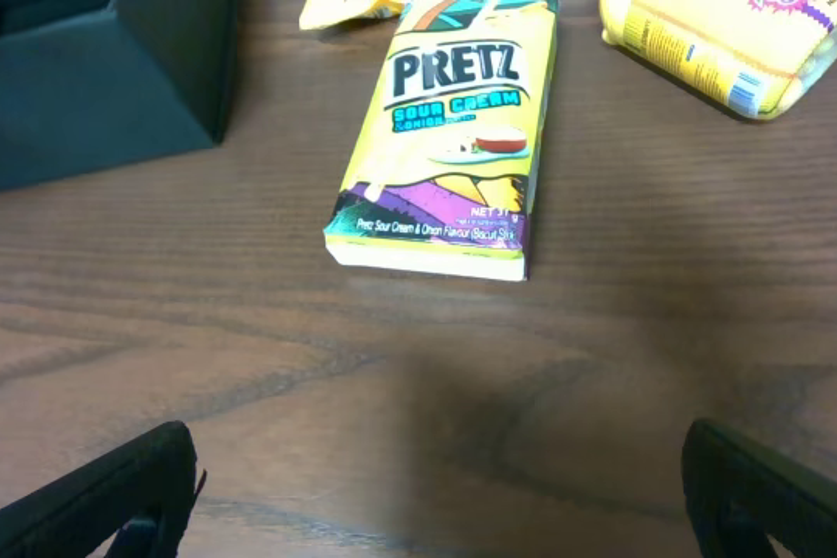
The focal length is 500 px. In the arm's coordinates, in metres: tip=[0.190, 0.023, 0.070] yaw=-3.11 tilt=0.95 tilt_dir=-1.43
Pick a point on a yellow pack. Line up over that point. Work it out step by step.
Yellow pack: pixel (437, 192)
Where the gripper would land: (468, 502)
Offset right in the image ≈ -0.006 m
Offset up in the image ≈ 0.104 m
Image right, in the arm's axes = (cos(yaw), sin(yaw)) = (cos(-3.11), sin(-3.11)) = (-1.000, -0.032)
Image up, in the arm's axes = (-sin(yaw), cos(yaw)) = (0.032, -1.000)
Move = offset right × image right + offset up × image up = -0.006 × (-1.000, -0.032) + 0.104 × (0.032, -1.000) = (0.009, -0.104) m
Goal = tip + move = (0.190, 0.023) + (0.009, -0.104) = (0.199, -0.081) m
Distance to move = √(0.009² + (-0.104)²) = 0.104 m
Lined up to begin with (within 0.02 m)? 0.104 ≥ 0.02, so no
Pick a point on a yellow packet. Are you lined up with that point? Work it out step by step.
Yellow packet: pixel (750, 48)
Where the gripper would land: (468, 502)
Offset right in the image ≈ 0.118 m
Offset up in the image ≈ 0.157 m
Image right, in the arm's axes = (cos(yaw), sin(yaw)) = (cos(-3.11), sin(-3.11)) = (-1.000, -0.032)
Image up, in the arm's axes = (-sin(yaw), cos(yaw)) = (0.032, -1.000)
Move = offset right × image right + offset up × image up = 0.118 × (-1.000, -0.032) + 0.157 × (0.032, -1.000) = (-0.113, -0.161) m
Goal = tip + move = (0.190, 0.023) + (-0.113, -0.161) = (0.077, -0.138) m
Distance to move = √((-0.113)² + (-0.161)²) = 0.197 m
Lined up (within 0.02 m)? 0.197 ≥ 0.02, so no
